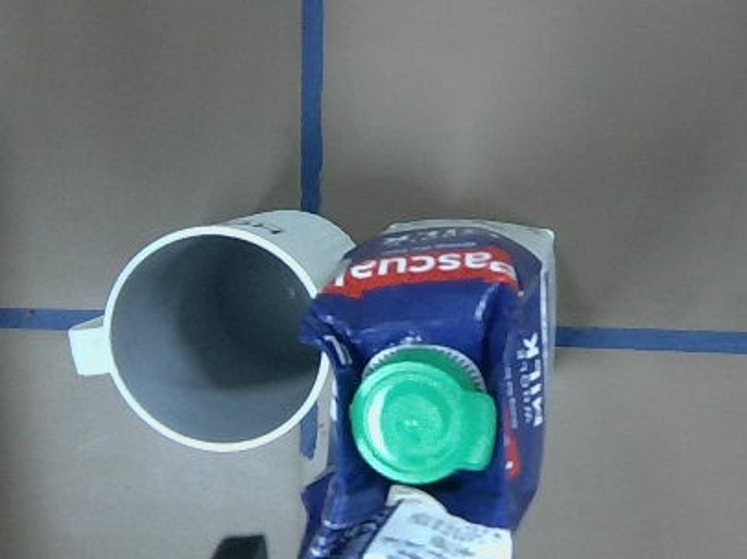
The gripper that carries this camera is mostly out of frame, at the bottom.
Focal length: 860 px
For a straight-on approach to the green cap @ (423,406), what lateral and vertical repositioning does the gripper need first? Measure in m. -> 0.021 meters to the left, 0.017 meters up
